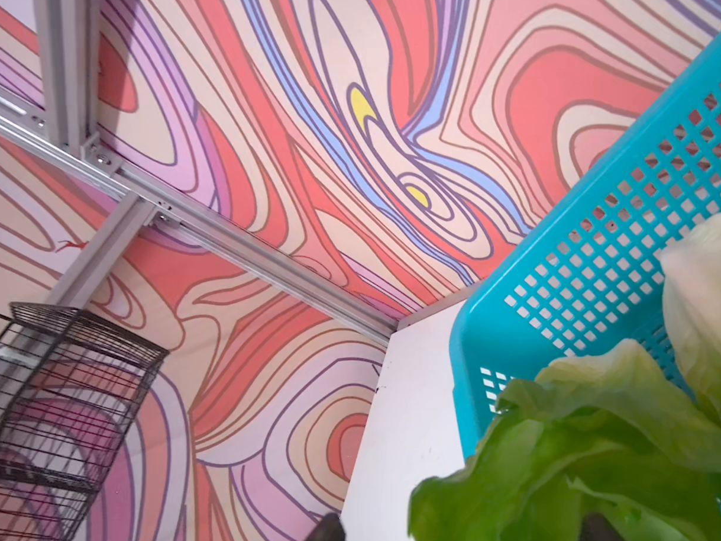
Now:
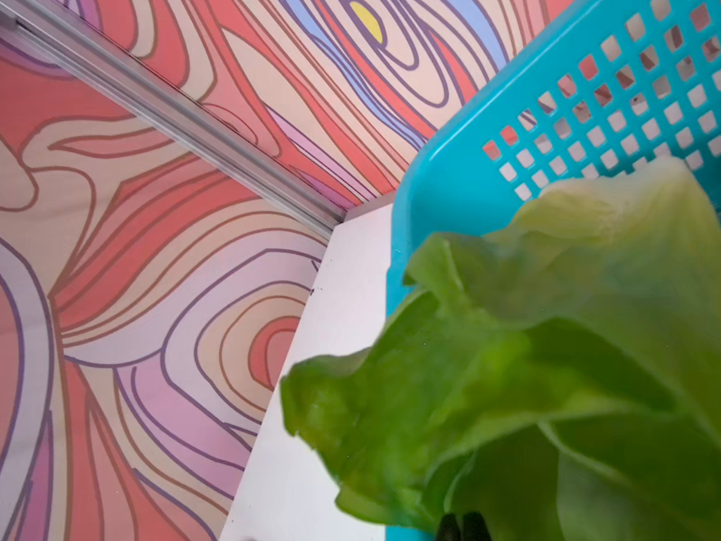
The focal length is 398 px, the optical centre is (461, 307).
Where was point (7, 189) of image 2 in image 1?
[166, 335]
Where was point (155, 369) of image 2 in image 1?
[258, 466]
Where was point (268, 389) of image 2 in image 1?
[343, 479]
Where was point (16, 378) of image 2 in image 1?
[164, 479]
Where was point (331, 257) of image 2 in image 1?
[389, 360]
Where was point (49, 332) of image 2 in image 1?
[188, 441]
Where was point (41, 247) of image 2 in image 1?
[184, 375]
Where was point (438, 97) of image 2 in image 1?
[469, 236]
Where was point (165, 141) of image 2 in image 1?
[266, 286]
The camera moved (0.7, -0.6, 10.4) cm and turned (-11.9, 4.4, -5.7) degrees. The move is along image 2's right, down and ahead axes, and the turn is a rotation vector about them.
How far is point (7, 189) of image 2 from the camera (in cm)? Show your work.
Same point in image 1: (166, 335)
Lens distortion: small
Corrected for the turn = (166, 335) rotated by (11.9, -4.4, 5.7) degrees = (113, 218)
Shift in x = 113 - 7 = 106 px
Pixels from centre = 113 - 461 = -348 px
Depth = (focal length * move right - pixels from centre * move ahead) / shift = (398 * 0.7 - (-348) * 10.4) / 106 = (278.6 - (-3619.2)) / 106 = 3897.8 / 106 = 36.8 cm
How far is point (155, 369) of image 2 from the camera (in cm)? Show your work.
Same point in image 1: (258, 466)
Lens distortion: small, but non-square pixels can throw off triangulation
Depth by eye ~ 43.6 cm
